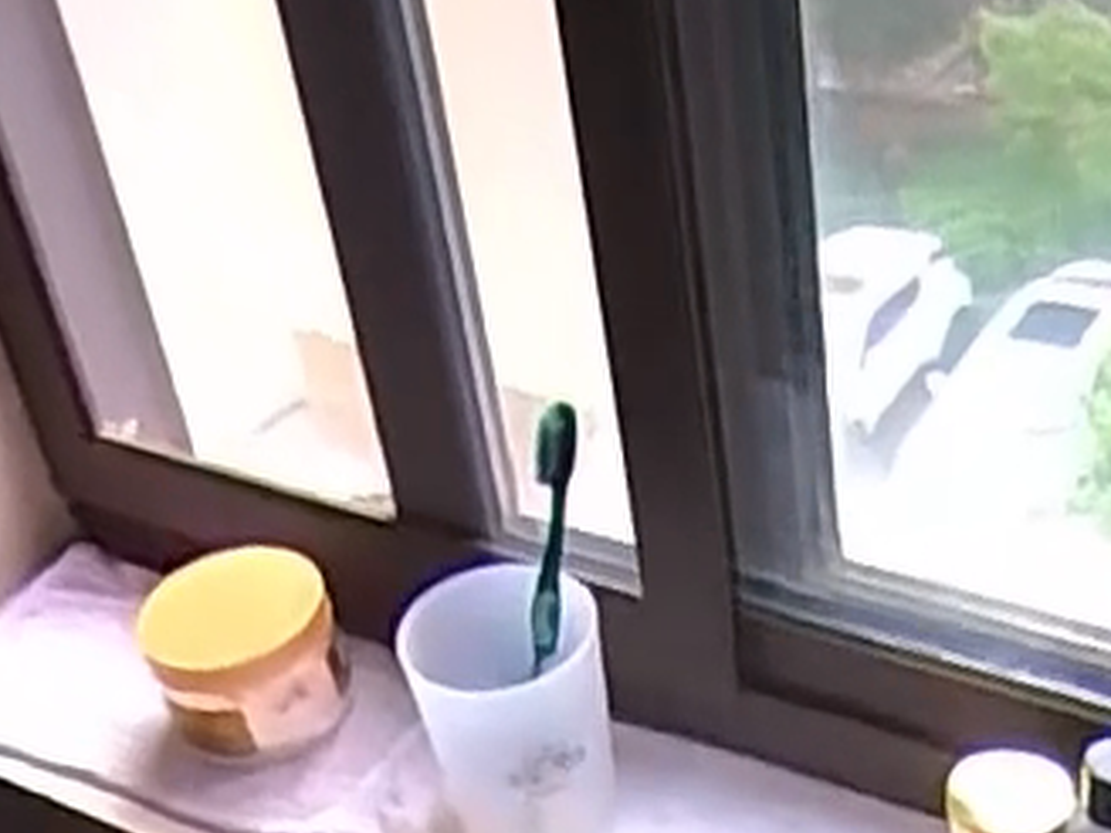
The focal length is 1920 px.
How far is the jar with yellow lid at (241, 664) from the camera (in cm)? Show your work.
Edges: (241, 544), (241, 759)
Actual size ≈ 9.8 cm
Apparent size = 759 - 544 = 215 px
Distance = focal length × actual size / apparent size = 1920 × 9.8 / 215 = 87.5 cm
